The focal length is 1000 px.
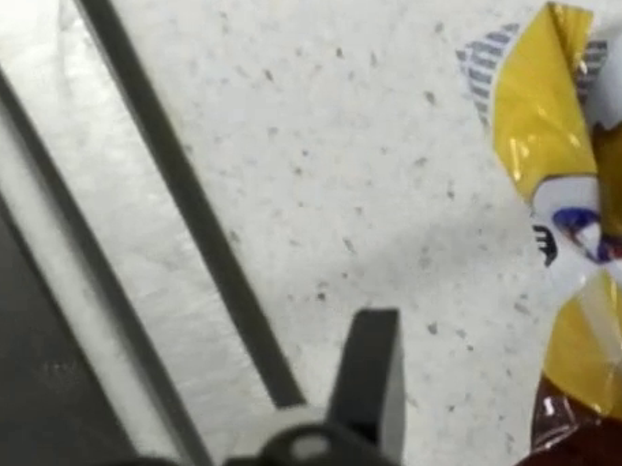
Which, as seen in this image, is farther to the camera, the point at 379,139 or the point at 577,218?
the point at 379,139

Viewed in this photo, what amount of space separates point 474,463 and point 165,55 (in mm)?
119

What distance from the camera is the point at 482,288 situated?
0.225 m

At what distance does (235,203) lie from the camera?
0.237 meters

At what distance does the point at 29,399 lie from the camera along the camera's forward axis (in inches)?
17.08

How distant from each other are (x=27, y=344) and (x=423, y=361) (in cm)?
23.5

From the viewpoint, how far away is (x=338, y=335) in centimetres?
23.9

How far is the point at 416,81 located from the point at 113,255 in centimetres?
8.4

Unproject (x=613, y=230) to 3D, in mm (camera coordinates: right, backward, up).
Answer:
(50, -158, 0)

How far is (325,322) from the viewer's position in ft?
0.783

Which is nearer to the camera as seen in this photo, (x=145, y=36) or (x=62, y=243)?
(x=145, y=36)

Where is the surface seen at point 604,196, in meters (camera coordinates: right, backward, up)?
(0.049, -0.160, 0.006)

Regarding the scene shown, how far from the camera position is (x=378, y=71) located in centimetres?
21.7

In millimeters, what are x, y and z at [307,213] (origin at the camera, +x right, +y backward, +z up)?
(0, -232, 5)

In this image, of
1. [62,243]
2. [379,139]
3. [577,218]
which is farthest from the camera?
[62,243]

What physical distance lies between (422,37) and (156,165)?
0.225ft

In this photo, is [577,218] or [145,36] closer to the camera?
[577,218]

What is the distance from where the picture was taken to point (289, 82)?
22.4 centimetres

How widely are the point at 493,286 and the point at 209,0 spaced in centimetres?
8.9

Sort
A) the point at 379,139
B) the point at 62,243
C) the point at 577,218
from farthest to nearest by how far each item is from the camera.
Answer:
the point at 62,243, the point at 379,139, the point at 577,218

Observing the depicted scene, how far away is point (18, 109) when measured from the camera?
246 millimetres

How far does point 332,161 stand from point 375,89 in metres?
0.020

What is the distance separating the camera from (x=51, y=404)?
431 mm
